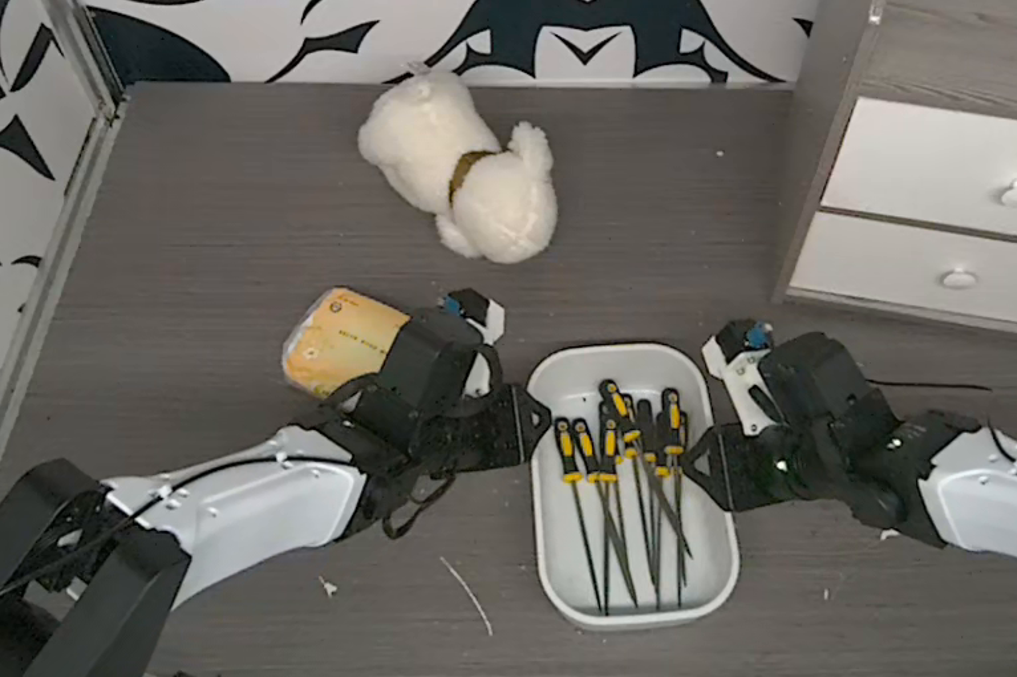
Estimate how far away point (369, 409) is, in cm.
71.1
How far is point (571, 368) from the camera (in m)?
0.926
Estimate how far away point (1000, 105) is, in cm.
78.1
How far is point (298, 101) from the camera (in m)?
1.235
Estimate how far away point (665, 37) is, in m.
1.209
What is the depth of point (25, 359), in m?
1.042
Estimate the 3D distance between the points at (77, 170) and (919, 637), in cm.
102.8
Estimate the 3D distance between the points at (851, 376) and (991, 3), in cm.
37.0
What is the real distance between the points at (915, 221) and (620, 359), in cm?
29.2
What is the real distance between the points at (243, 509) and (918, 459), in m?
0.412
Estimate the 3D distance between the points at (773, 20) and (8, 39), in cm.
84.8
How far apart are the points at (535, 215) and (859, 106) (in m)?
0.345
